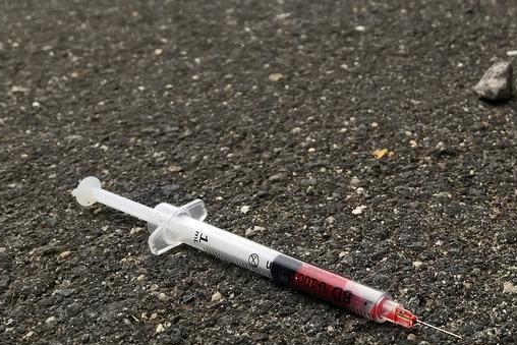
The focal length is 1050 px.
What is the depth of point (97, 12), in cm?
49.5
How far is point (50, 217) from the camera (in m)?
0.352
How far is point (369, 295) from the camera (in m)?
0.303
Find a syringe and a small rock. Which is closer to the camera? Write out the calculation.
Syringe: at (249, 253), depth ~ 32.1 cm
Small rock: at (496, 82), depth ~ 39.3 cm
Comparison: 32.1 < 39.3
Closer: syringe
